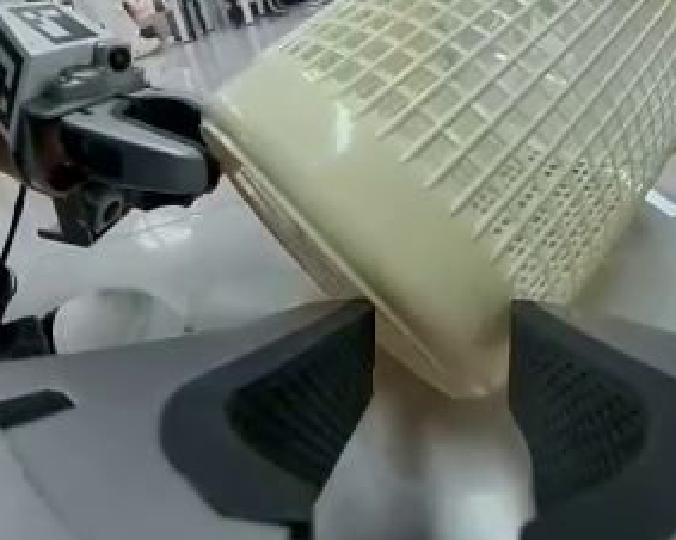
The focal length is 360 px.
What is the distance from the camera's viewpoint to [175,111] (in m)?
0.248

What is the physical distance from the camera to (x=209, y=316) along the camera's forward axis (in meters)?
0.352

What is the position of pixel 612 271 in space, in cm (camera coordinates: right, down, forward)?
(19.3, 1.5, 22.0)

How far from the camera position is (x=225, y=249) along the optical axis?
404 millimetres

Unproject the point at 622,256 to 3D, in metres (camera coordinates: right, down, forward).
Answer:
(0.208, 0.006, 0.224)

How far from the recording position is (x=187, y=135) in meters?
0.256

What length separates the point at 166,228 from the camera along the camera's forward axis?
46.0 cm

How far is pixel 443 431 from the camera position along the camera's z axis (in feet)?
0.732

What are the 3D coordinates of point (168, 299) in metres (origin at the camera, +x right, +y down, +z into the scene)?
(-0.168, 0.036, 0.380)

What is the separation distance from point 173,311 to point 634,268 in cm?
39.9

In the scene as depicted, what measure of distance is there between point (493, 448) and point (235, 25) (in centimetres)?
332.4

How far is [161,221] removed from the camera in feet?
1.561

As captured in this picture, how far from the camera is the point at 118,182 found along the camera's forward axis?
8.40 inches

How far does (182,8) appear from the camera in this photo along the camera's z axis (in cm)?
219.0
